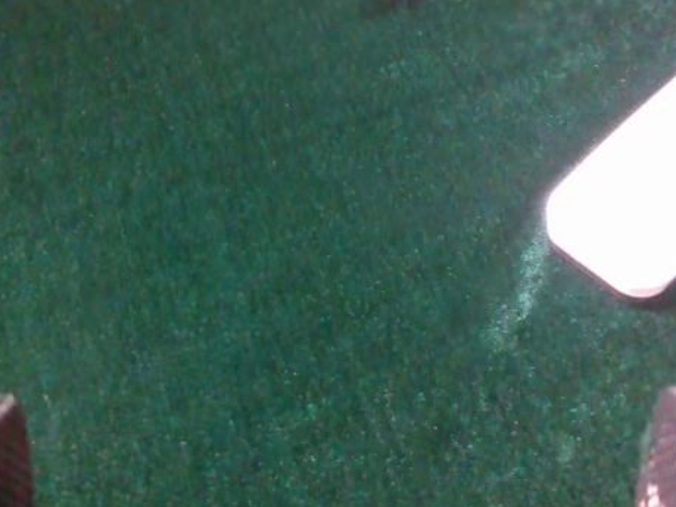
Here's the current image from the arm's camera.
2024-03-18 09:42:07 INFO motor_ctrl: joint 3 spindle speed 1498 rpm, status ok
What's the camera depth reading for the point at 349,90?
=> 47.0 cm
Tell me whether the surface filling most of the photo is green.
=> Yes, it is green.
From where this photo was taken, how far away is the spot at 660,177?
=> 40.2 cm
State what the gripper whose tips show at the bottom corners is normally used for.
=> Grasping and holding objects
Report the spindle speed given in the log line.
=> 1498 rpm
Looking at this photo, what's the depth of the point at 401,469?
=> 36.8 cm
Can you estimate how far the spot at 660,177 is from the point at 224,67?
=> 23.0 cm
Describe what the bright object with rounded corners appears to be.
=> It is a smooth, flat white object, only partly in view, and exactly what it is can't be told.
